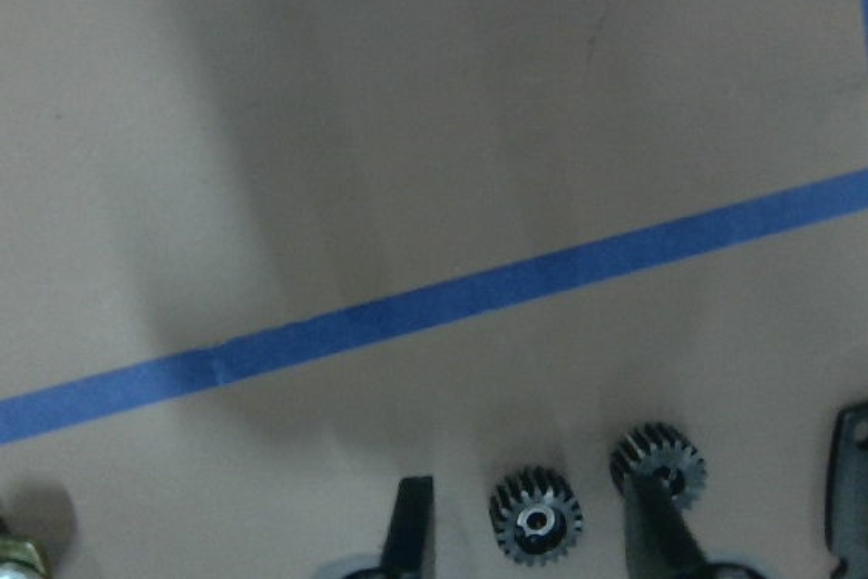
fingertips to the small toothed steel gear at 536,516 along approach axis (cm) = 1.8
